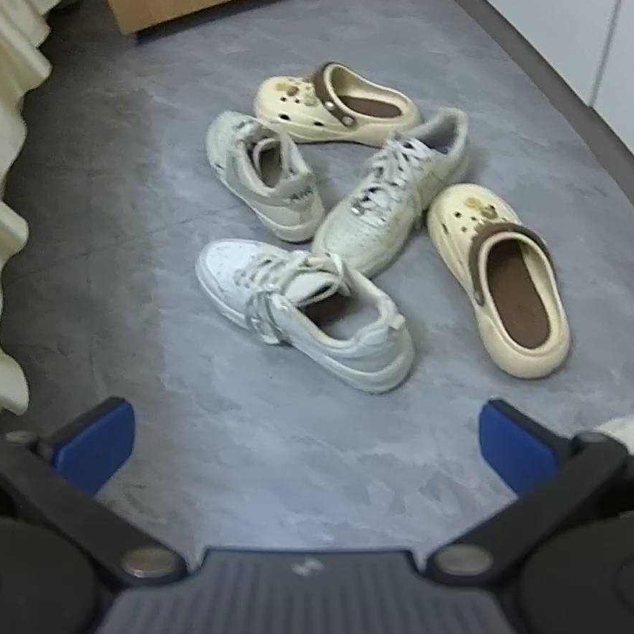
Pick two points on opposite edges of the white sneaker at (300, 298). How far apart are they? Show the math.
Real span ≈ 28.1 cm
Opposite edges: (203, 249), (413, 355)
Span in the image = √((413 - 203)² + (355 - 249)²) = 235 px
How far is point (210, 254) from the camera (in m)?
0.64
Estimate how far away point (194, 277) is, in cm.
70.4
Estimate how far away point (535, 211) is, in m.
0.69
